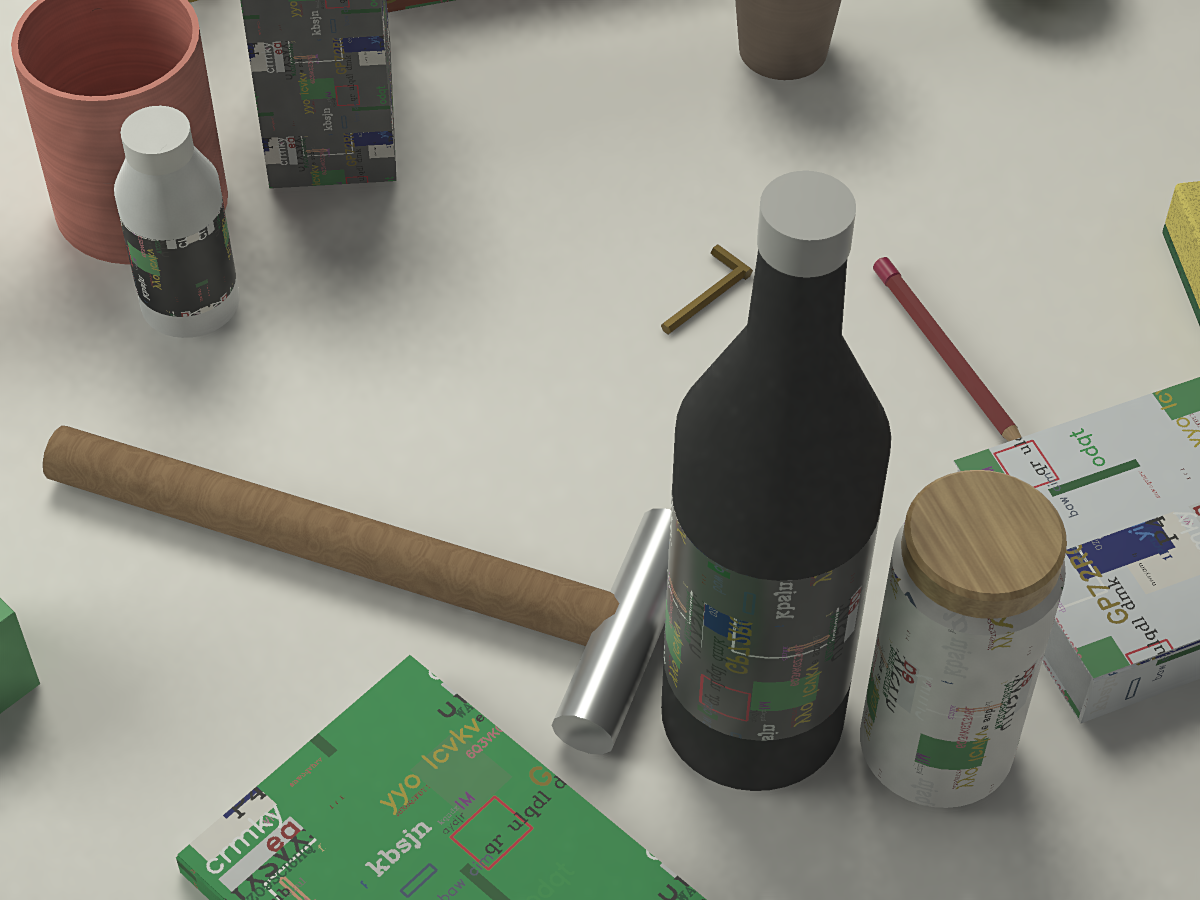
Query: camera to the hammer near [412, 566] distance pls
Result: Roughly 972 mm
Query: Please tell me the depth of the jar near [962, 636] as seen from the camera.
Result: Roughly 825 mm
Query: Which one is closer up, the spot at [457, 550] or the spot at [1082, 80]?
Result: The spot at [457, 550]
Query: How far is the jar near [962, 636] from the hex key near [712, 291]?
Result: Roughly 311 mm
